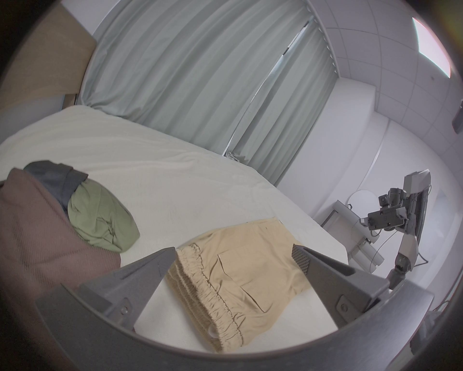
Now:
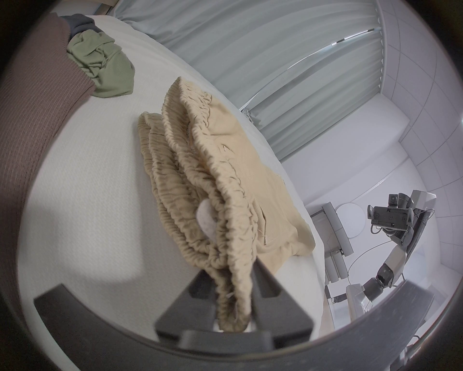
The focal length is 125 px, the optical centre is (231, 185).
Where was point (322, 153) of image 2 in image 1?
[312, 160]
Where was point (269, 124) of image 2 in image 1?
[254, 155]
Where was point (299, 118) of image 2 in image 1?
[279, 138]
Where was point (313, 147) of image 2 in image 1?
[301, 157]
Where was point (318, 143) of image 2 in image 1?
[305, 151]
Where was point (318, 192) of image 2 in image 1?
[323, 195]
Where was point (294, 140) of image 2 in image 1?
[282, 159]
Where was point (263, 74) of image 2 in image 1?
[232, 116]
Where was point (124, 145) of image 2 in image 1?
[161, 285]
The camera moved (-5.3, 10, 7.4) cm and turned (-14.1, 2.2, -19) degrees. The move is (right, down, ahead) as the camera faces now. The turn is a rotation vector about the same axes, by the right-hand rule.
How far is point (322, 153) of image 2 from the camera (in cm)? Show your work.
Same point in image 1: (312, 160)
Lens distortion: too large to triangulate
Depth by eye ≈ 175.0 cm
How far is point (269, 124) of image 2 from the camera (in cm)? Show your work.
Same point in image 1: (254, 155)
Lens distortion: too large to triangulate
Depth by eye ≈ 146.5 cm
